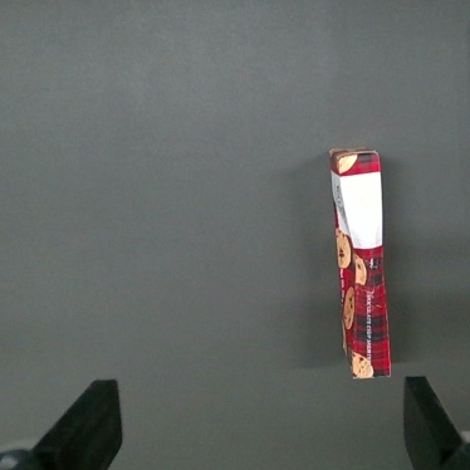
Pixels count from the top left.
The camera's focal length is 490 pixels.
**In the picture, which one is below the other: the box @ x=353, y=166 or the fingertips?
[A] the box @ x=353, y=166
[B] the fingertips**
[B] the fingertips

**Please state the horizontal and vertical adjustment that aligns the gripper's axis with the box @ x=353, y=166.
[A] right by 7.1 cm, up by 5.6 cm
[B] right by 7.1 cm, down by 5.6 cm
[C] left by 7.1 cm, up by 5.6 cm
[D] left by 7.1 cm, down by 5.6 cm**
[A] right by 7.1 cm, up by 5.6 cm

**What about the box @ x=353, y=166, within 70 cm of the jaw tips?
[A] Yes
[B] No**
[A] Yes

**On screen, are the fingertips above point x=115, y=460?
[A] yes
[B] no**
[A] yes

